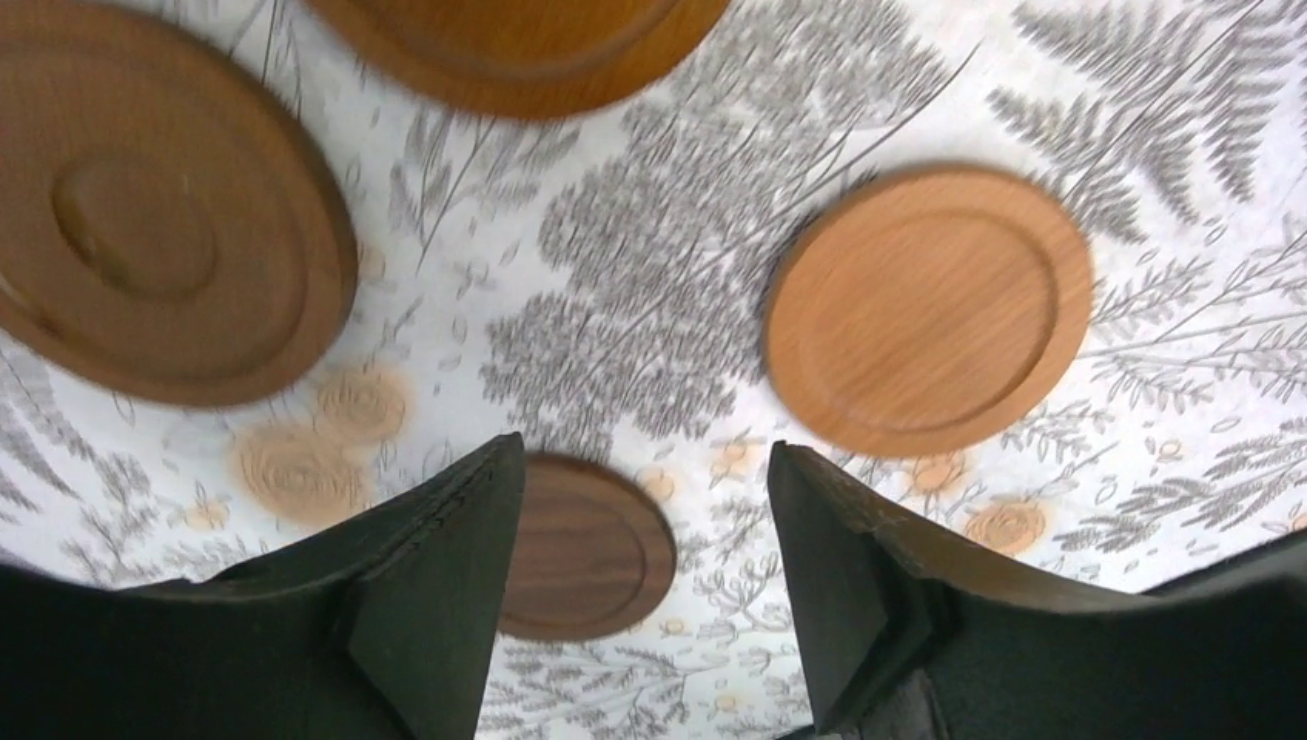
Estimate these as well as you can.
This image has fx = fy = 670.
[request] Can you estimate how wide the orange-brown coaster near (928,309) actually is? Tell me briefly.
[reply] Around 9.0 cm, I'd say.
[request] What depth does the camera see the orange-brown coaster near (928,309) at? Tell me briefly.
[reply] 18.2 cm, roughly.
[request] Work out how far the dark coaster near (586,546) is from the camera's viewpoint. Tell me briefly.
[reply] Depth: 23.1 cm.
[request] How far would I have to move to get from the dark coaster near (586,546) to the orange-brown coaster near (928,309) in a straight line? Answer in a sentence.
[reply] It's about 13.5 cm.
